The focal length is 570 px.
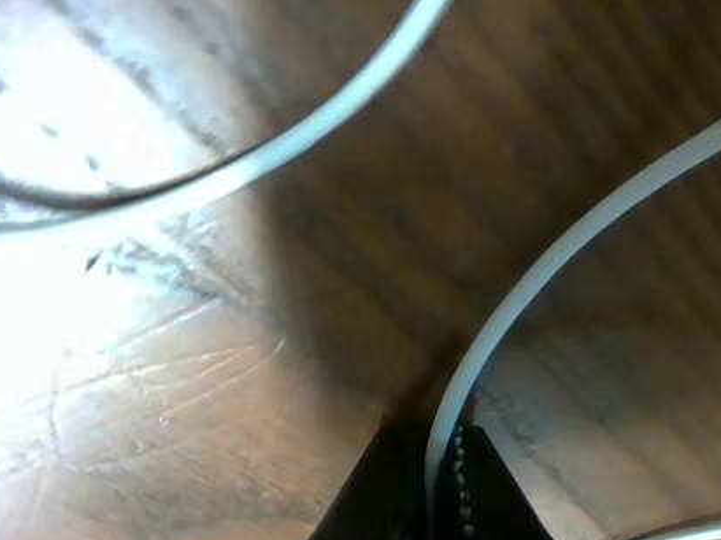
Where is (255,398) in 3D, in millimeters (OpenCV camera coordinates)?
(-16, 19, 89)

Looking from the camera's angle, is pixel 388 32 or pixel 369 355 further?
pixel 369 355

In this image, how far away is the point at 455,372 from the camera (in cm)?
8.7

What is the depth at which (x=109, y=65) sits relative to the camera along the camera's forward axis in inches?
2.51

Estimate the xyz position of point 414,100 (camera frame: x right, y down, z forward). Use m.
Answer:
(0.006, -0.020, 0.066)

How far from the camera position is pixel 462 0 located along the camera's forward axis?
0.06 meters

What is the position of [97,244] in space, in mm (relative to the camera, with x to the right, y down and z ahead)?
(-32, -3, 75)

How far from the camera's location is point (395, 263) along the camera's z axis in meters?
0.08

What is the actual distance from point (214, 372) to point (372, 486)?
1.14 inches

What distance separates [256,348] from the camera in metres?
0.08

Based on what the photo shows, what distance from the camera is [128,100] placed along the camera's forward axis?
66mm

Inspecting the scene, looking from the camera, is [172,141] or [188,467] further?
[188,467]

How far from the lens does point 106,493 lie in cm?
9.9

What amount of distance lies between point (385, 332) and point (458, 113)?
1.31 inches

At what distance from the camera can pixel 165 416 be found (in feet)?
0.30

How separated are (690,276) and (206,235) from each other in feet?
0.22

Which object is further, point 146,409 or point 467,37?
point 146,409

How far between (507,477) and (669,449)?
0.04 meters

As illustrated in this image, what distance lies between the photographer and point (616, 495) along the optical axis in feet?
0.34

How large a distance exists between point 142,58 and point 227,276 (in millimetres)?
28

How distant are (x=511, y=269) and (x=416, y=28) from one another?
34 mm
